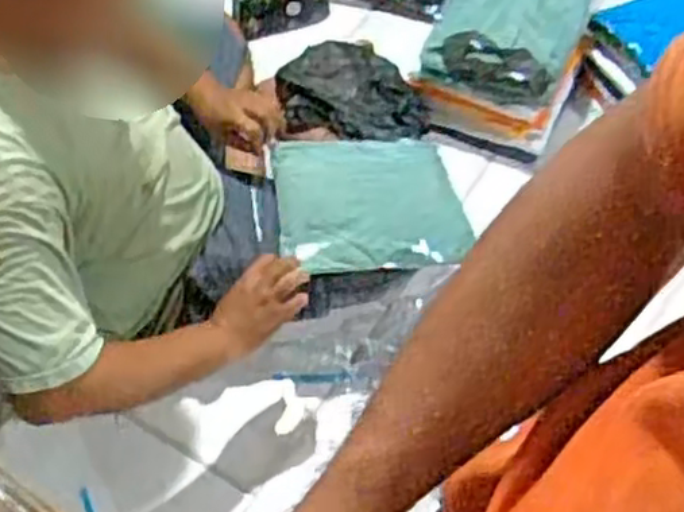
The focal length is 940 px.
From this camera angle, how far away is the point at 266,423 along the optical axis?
152.9 cm

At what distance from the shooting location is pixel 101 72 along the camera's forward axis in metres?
1.378

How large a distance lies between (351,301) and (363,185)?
0.194m

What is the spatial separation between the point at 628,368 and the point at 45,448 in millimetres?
1135

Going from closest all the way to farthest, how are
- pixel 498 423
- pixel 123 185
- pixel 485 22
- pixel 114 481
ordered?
pixel 498 423 < pixel 123 185 < pixel 114 481 < pixel 485 22

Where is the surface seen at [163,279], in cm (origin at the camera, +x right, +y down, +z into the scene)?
(-26.0, 3.5, 137.8)

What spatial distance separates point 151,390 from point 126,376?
0.151 feet

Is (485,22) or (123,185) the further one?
(485,22)

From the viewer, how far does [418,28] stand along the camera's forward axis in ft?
6.685

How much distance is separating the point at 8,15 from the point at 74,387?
1.466 feet

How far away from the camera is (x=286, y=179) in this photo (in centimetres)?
144.6

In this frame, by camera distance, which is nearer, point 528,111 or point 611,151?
point 611,151

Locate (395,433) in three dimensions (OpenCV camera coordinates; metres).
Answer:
(0.025, 0.081, 0.432)

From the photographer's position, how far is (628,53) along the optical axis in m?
1.781

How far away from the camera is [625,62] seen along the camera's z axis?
176.8 centimetres

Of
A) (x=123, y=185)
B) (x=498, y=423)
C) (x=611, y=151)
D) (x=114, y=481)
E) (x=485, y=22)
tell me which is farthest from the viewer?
(x=485, y=22)

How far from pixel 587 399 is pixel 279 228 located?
3.260 feet

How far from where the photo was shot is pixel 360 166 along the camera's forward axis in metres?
1.477

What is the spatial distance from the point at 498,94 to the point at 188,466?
0.856 metres

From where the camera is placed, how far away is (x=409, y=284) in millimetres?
1561

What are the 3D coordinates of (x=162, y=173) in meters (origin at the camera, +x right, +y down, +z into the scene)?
(-0.255, -0.118, 1.339)

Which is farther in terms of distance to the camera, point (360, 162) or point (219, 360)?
point (360, 162)

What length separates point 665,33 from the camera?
5.956 feet
